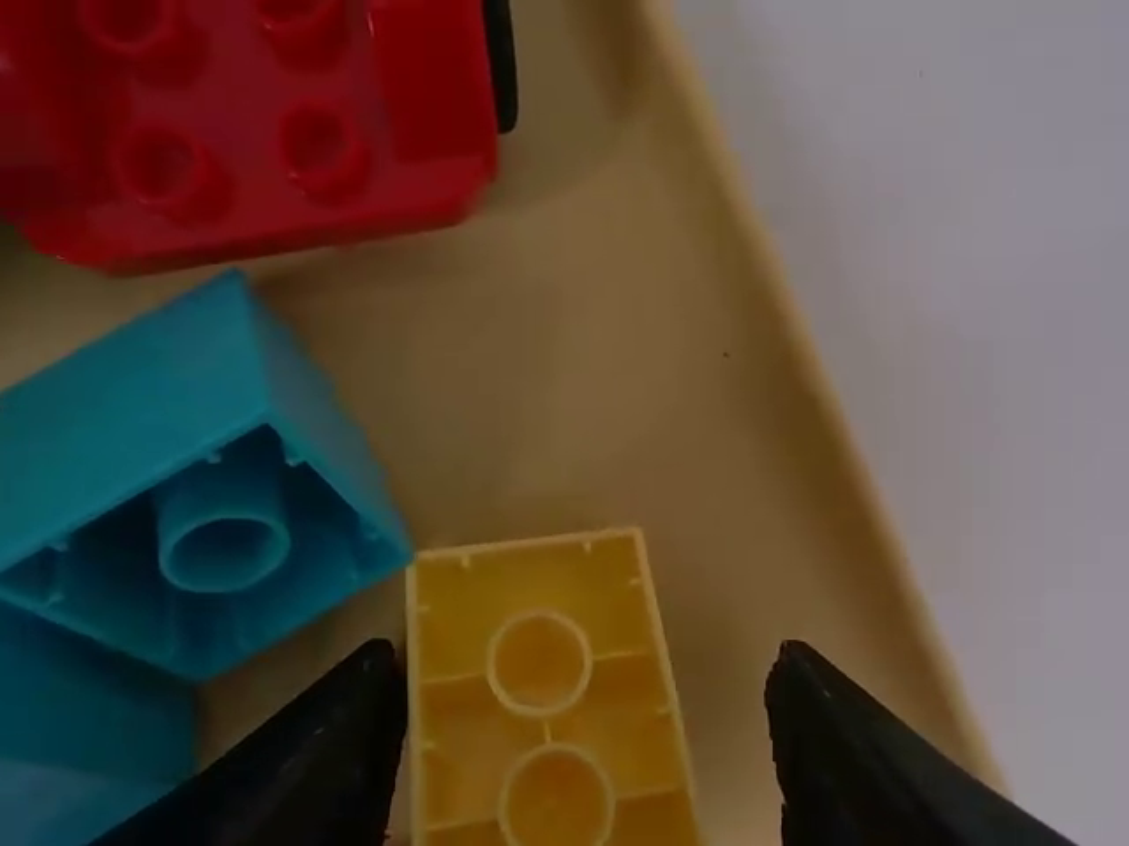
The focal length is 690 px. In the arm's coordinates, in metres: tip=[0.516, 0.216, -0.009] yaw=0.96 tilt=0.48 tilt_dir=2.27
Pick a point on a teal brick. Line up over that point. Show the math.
Teal brick: at (152, 413)
Where the gripper would land: (583, 679)
Error right in the picture ≈ -0.047 m
Error up in the picture ≈ 0.036 m
Picture right, in the arm's axes = (cos(yaw), sin(yaw)) = (cos(0.96), sin(0.96)) = (0.574, 0.819)
Picture up, in the arm's axes = (-sin(yaw), cos(yaw)) = (-0.819, 0.574)
Move = error right × picture right + error up × picture up = -0.047 × (0.574, 0.819) + 0.036 × (-0.819, 0.574) = (-0.056, -0.018) m
Target = tip + move = (0.516, 0.216) + (-0.056, -0.018) = (0.460, 0.198) m
Length of the move = √((-0.056)² + (-0.018)²) = 0.059 m
Lined up to begin with (within 0.02 m)? 0.059 ≥ 0.02, so no
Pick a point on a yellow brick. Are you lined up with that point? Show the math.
Yellow brick: at (542, 656)
Where the gripper would land: (583, 679)
Error right in the picture ≈ -0.006 m
Error up in the picture ≈ 0.005 m
Picture right, in the arm's axes = (cos(yaw), sin(yaw)) = (cos(0.96), sin(0.96)) = (0.574, 0.819)
Picture up, in the arm's axes = (-sin(yaw), cos(yaw)) = (-0.819, 0.574)
Move = error right × picture right + error up × picture up = -0.006 × (0.574, 0.819) + 0.005 × (-0.819, 0.574) = (-0.008, -0.002) m
Target = tip + move = (0.516, 0.216) + (-0.008, -0.002) = (0.508, 0.214) m
Length of the move = √((-0.008)² + (-0.002)²) = 0.008 m
Lined up (within 0.02 m)? 0.008 < 0.02, so yes
